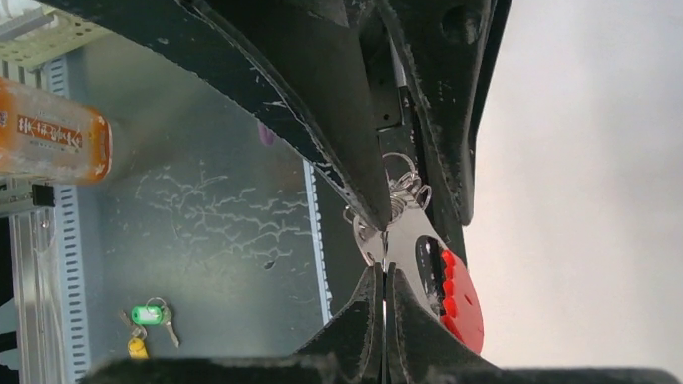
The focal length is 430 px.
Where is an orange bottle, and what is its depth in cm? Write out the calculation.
Location: (33, 130)
Endpoints: (31, 178), (41, 89)
Apparent size = sqrt((41 - 31)**2 + (178 - 89)**2) = 90 px
Real size ~ 10.0 cm
Depth = focal length * real size / apparent size = 430 * 10.0 / 90 = 47.8 cm
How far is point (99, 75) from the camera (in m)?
0.57
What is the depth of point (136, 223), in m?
0.54
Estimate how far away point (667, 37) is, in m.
0.40
